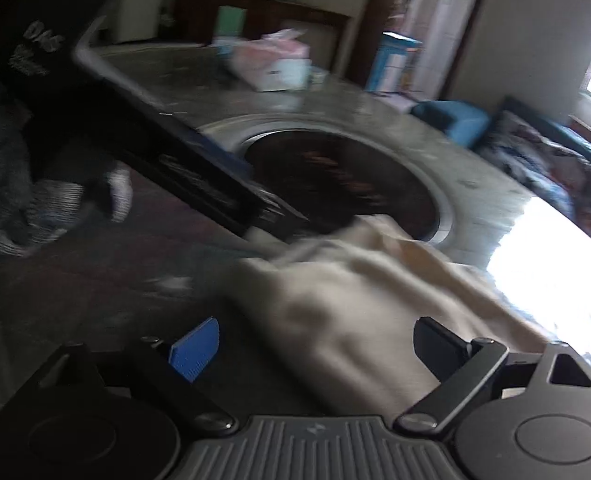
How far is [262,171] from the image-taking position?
0.34 m

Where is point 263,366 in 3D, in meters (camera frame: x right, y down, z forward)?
(-0.018, 0.068, 0.178)

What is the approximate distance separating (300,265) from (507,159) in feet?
5.41

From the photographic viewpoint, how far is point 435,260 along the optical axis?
23.8 centimetres

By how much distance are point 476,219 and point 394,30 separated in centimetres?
389.2

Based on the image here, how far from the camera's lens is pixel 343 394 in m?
0.15

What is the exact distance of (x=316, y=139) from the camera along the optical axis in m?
0.42

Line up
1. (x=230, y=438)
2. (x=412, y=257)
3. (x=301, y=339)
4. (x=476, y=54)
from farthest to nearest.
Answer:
(x=476, y=54)
(x=412, y=257)
(x=301, y=339)
(x=230, y=438)

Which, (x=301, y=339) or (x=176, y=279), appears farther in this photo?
(x=176, y=279)

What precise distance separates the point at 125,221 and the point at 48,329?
0.339 feet

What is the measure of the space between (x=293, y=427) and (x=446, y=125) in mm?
1449

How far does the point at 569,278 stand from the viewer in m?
0.32

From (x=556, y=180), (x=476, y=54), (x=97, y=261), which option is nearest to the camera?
(x=97, y=261)

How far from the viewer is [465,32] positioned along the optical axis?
5.536 feet

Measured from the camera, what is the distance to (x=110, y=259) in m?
0.21

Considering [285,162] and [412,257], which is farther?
[285,162]

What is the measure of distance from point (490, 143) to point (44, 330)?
188.0 cm

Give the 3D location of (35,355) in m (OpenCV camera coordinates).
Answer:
(-0.143, 0.062, 0.142)

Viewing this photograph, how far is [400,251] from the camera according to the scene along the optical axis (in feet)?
0.81

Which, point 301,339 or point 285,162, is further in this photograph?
point 285,162

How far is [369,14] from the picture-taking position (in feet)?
6.90

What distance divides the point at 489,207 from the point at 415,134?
0.21m

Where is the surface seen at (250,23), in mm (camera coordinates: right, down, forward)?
(-374, -1674, 2296)
